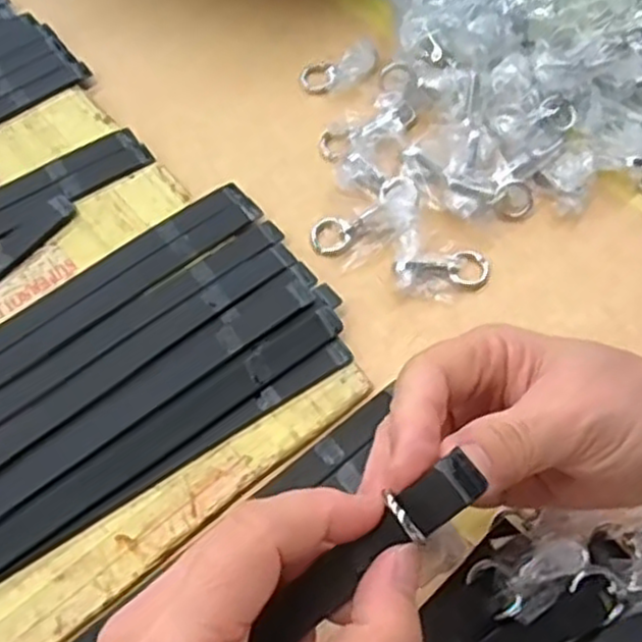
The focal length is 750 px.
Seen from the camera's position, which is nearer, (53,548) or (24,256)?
(53,548)

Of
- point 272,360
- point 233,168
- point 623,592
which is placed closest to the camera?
point 623,592

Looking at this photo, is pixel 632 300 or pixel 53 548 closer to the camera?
pixel 53 548

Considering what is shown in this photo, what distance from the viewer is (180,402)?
1.175ft

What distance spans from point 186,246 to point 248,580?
231 millimetres

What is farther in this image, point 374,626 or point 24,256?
point 24,256

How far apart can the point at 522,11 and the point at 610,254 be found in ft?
0.497

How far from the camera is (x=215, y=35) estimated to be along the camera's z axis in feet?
1.621

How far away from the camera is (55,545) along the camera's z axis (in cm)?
33.0

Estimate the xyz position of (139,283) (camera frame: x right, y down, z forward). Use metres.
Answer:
(-0.095, -0.019, 0.393)

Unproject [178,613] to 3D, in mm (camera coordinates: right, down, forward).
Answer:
(-37, 76, 197)

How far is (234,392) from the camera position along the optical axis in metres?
0.355

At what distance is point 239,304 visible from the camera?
371 millimetres

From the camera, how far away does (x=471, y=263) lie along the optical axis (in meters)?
0.396

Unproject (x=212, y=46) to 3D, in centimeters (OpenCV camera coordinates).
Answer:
(-7.1, -17.9, 48.9)

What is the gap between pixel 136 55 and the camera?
0.483 metres

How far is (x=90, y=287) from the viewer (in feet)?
1.293

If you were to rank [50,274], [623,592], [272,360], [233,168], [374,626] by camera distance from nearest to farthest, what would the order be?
[374,626] → [623,592] → [272,360] → [50,274] → [233,168]

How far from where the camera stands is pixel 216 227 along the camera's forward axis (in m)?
0.405

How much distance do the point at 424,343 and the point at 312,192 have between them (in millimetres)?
112

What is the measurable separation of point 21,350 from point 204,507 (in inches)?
5.07

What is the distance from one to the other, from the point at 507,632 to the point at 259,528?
5.83 inches

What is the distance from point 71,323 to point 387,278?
0.165 m
